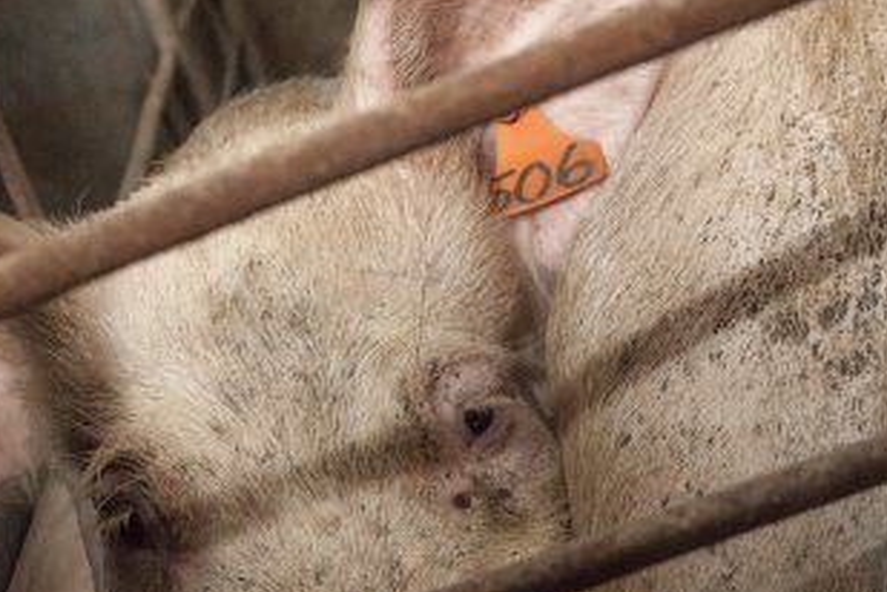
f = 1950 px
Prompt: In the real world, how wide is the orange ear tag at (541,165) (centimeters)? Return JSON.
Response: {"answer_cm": 4.1}

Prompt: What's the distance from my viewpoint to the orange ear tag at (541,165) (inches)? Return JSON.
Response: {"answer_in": 28.4}

